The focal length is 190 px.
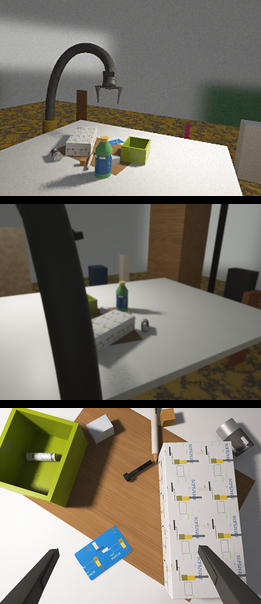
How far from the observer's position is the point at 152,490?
1.138 feet

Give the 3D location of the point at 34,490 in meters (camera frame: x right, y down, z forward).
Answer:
(-0.171, -0.028, 0.342)

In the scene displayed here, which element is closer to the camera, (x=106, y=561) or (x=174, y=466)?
(x=174, y=466)

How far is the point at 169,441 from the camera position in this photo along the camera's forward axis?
1.183 feet

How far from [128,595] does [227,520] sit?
7.78 inches

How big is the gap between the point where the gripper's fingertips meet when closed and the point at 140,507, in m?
0.217

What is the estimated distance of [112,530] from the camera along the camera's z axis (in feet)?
1.100

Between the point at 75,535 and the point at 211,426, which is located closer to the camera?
the point at 75,535

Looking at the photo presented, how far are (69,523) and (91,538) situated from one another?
0.046m

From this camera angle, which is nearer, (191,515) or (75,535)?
(191,515)

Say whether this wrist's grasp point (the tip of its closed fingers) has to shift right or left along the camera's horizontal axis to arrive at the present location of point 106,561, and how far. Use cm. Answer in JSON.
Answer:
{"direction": "left", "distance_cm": 4.0}

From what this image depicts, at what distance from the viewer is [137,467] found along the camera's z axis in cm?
35.3

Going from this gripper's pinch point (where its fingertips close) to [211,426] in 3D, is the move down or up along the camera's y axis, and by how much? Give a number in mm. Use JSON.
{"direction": "up", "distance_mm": 180}

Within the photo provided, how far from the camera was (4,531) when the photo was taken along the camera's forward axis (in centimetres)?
33.5

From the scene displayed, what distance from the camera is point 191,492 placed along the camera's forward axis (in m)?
0.287

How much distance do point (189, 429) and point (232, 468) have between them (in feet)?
0.401

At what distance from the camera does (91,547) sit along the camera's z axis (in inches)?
13.03

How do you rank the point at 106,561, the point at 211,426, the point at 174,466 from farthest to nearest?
the point at 211,426 > the point at 106,561 > the point at 174,466

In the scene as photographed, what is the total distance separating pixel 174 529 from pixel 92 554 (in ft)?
0.479

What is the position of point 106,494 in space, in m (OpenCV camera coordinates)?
(-0.042, -0.022, 0.345)

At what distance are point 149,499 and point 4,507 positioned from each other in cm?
25.8

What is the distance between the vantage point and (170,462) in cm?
29.3

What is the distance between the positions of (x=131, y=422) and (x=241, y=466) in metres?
0.219

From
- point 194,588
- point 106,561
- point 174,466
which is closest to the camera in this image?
point 194,588

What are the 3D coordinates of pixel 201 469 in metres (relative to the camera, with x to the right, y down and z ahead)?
(0.107, -0.056, 0.292)

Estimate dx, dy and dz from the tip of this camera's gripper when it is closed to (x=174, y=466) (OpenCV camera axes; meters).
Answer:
(0.069, -0.090, 0.164)

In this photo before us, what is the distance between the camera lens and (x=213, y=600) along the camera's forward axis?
1.055 ft
